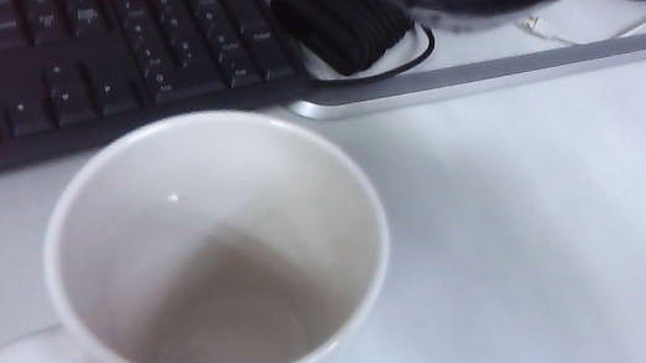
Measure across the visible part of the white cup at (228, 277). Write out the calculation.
Actual size ≈ 7.9 cm
Edge pixels: (45, 257), (375, 294)
Size in the image = sqrt((375 - 45)^2 + (294 - 257)^2) = 332 px
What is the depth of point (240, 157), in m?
0.179
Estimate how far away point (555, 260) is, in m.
0.314
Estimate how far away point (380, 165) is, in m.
0.323
